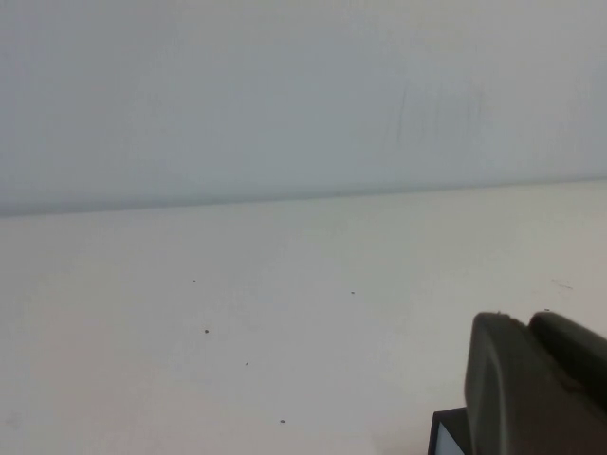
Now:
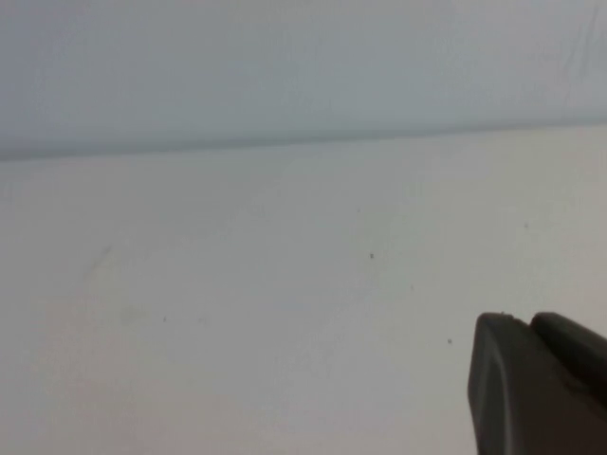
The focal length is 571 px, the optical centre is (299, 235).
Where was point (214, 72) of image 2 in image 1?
[44, 158]
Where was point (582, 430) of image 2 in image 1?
on the gripper
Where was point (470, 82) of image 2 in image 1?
[304, 172]
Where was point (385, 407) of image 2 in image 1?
out of view
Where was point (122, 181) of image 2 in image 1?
out of view
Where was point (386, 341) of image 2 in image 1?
[228, 441]
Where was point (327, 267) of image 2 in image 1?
[167, 363]
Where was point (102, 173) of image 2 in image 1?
out of view
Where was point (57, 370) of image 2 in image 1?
out of view
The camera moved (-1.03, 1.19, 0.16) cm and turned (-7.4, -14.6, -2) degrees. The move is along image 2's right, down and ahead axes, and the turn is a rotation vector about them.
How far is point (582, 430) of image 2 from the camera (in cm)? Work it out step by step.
Same point in image 1: it moves with the camera, so can't triangulate
Estimated depth ≈ 6.8 cm
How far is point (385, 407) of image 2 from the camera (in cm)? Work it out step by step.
Same point in image 1: out of view, so can't triangulate
Estimated depth ≈ 33.0 cm
